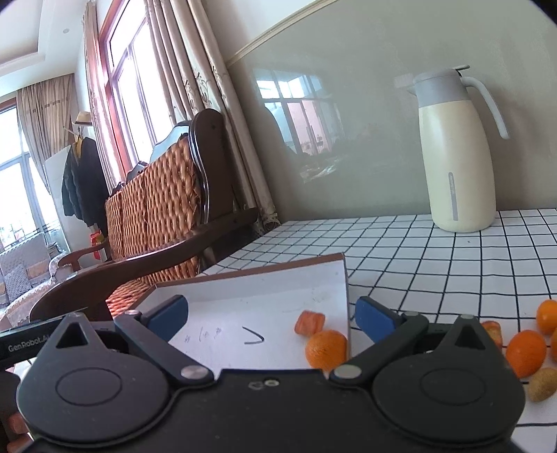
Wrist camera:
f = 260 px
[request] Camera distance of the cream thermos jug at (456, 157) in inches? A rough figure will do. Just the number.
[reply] 12
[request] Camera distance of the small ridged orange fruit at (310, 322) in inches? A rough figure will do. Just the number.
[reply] 10
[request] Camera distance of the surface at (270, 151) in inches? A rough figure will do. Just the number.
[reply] 30
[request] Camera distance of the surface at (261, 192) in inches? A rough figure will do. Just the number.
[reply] 31
